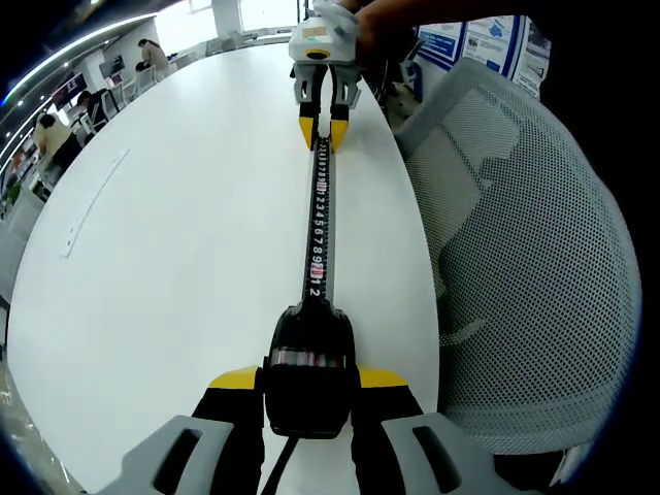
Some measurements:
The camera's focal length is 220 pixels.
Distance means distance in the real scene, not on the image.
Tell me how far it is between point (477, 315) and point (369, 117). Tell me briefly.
Point (477, 315) and point (369, 117) are 38 cm apart.
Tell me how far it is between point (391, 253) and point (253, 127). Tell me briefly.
Point (391, 253) and point (253, 127) are 32 cm apart.
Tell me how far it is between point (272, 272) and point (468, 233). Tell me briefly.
Point (272, 272) and point (468, 233) are 22 cm apart.
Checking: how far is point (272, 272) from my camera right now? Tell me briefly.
The z-distance from the camera to point (272, 272) is 20 cm.
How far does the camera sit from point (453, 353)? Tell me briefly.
Along the camera's viewing axis, point (453, 353) is 18 cm out.
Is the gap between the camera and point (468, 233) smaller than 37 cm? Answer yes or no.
Yes.
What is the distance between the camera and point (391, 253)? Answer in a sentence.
Relative to the camera, point (391, 253) sits at a depth of 21 cm.
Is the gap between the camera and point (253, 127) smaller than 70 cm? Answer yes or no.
Yes.
